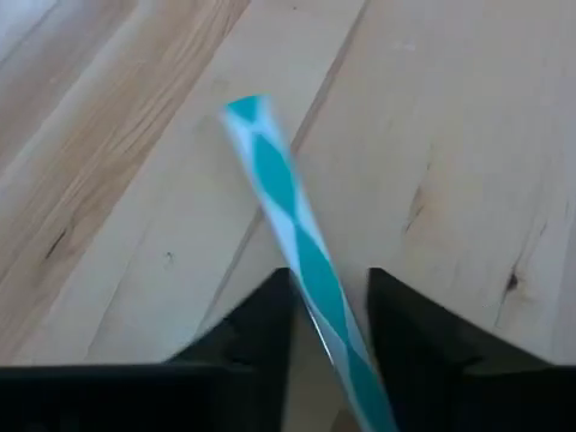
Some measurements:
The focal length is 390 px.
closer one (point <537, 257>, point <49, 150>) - Point <537, 257>
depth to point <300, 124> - 4.2 inches
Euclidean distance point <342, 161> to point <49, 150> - 3.5 inches
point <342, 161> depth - 4.0 inches
